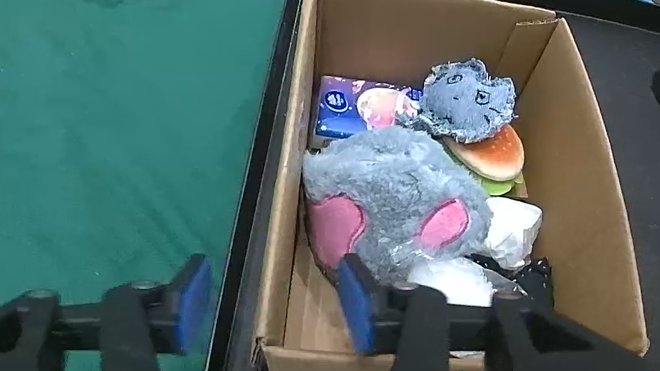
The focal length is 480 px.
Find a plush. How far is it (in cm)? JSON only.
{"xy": [387, 196], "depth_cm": 19.8}
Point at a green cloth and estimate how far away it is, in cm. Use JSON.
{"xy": [60, 132], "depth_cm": 33.9}
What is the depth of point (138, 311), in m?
0.088
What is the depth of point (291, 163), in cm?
19.1
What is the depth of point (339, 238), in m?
0.213
